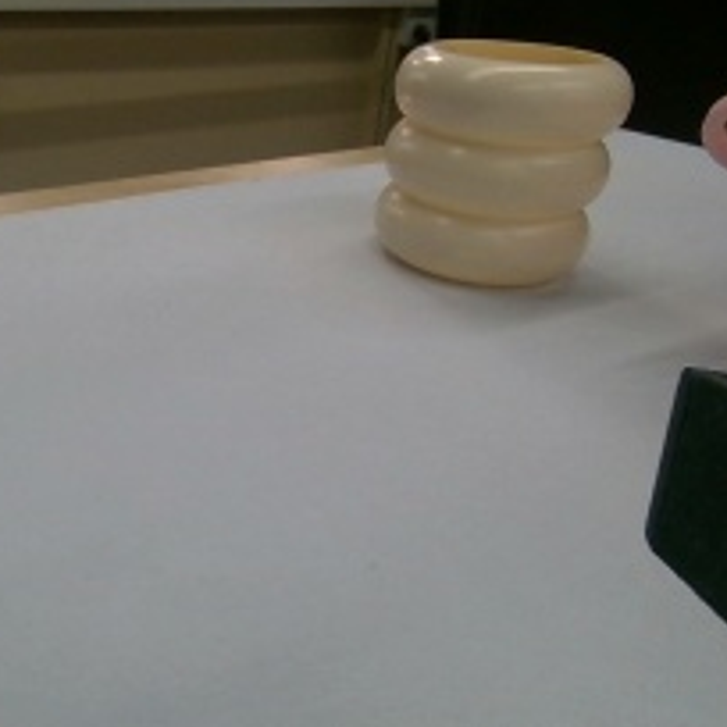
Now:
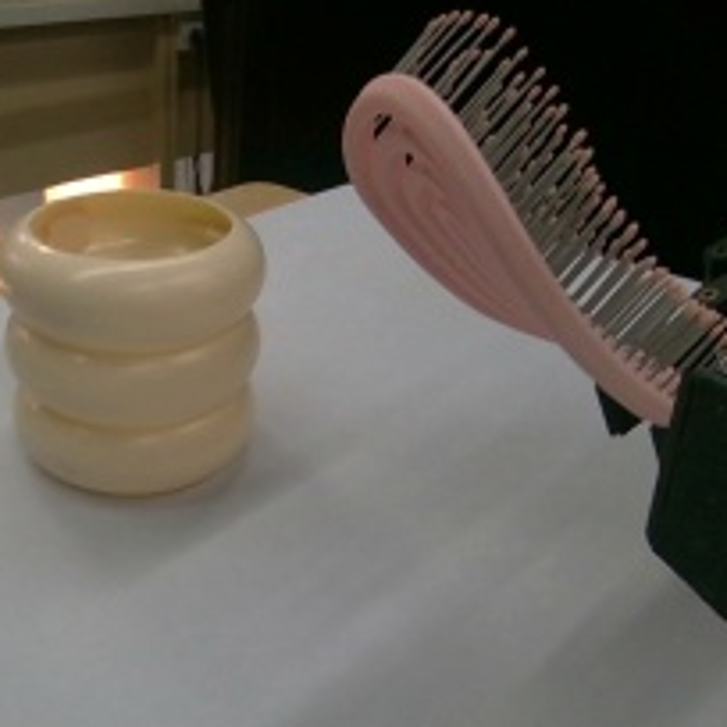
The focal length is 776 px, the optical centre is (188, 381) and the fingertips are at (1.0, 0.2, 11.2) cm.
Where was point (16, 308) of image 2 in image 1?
[409, 105]
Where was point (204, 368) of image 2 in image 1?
[560, 175]
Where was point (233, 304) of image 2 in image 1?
[601, 117]
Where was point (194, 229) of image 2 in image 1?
[568, 58]
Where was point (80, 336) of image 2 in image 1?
[465, 128]
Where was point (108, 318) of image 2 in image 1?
[494, 113]
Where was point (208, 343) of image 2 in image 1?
[568, 152]
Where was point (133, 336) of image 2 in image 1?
[512, 132]
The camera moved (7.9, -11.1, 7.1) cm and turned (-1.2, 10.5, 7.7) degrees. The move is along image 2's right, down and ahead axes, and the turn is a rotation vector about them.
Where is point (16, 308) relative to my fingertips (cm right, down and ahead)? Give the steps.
Same point in image 1: (409, 105)
Lens distortion: small
Without the rotation = (409, 105) rotated by (1.2, -10.5, -7.7) degrees = (224, 78)
Shift in y = 78 - 308 = -230 px
Pixels from centre = 78 - 381 = -303 px
Depth = (focal length * move down - pixels from centre * move ahead) / shift = (776 * (-11.1) - (-303) * 7.1) / (-230) = (-8613.6 - (-2151.3)) / (-230) = -6462.3 / (-230) = 28.1 cm
Right of the camera = (x - centre x) * depth / focal length = (16 - 188) * 28.1 / 776 = -6.2 cm
Down from the camera = (y - centre y) * depth / focal length = (308 - 381) * 28.1 / 776 = -2.6 cm
From the fingertips = (right, down, depth) - fingertips = (-6.2, -2.6, 28.1) - (1.0, 0.2, 11.2) = (-7.2, -2.8, 16.9) cm
Between the fingers? no
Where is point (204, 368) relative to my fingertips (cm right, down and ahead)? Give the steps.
Same point in image 1: (560, 175)
Lens distortion: small
Without the rotation = (560, 175) rotated by (1.2, -10.5, -7.7) degrees = (370, 135)
Shift in y = 135 - 368 = -233 px
Pixels from centre = 135 - 381 = -246 px
Depth = (focal length * move down - pixels from centre * move ahead) / shift = (776 * (-11.1) - (-246) * 7.1) / (-233) = (-8613.6 - (-1746.6)) / (-233) = -6867 / (-233) = 29.5 cm
Right of the camera = (x - centre x) * depth / focal length = (204 - 188) * 29.5 / 776 = 0.6 cm
Down from the camera = (y - centre y) * depth / focal length = (368 - 381) * 29.5 / 776 = -0.5 cm
From the fingertips = (right, down, depth) - fingertips = (0.6, -0.5, 29.5) - (1.0, 0.2, 11.2) = (-0.4, -0.7, 18.3) cm
Between the fingers? no
